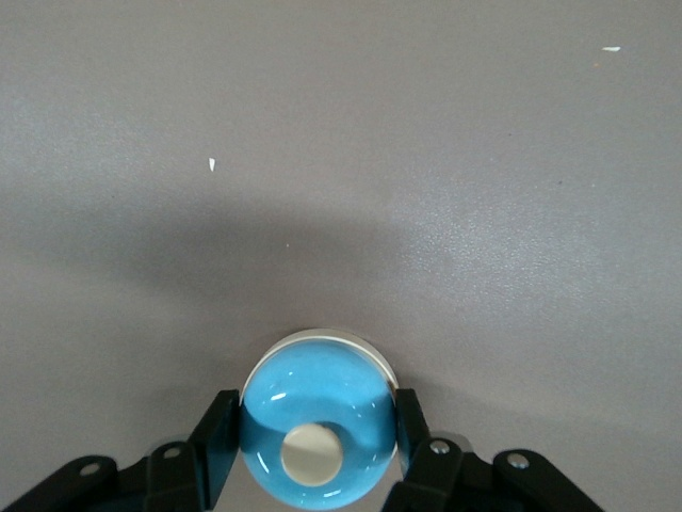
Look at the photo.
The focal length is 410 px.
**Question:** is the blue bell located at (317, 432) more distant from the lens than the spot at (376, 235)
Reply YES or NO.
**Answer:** NO.

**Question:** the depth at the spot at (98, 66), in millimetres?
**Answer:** 169 millimetres.

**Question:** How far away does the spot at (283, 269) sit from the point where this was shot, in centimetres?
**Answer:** Its depth is about 16.9 centimetres.

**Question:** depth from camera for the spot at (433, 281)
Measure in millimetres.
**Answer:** It's roughly 166 millimetres from the lens.

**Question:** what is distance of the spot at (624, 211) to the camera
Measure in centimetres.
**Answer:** Around 16.3 centimetres.

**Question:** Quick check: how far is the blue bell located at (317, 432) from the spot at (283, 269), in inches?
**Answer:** I'd say 2.6 inches.

